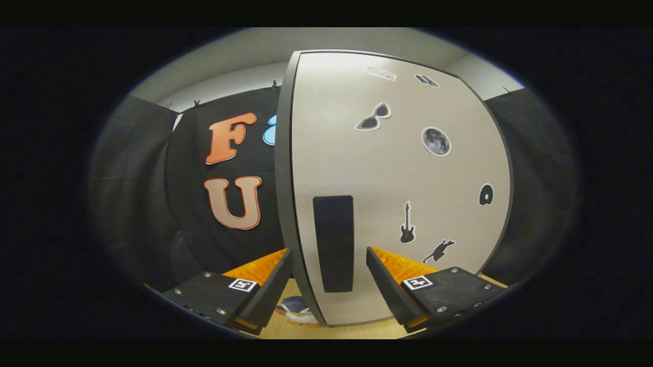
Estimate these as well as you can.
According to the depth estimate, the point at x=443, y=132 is 6 inches from the camera.
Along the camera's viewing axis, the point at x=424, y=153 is 6 inches out.
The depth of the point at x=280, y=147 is 6 inches.
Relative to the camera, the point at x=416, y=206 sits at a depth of 6 inches.
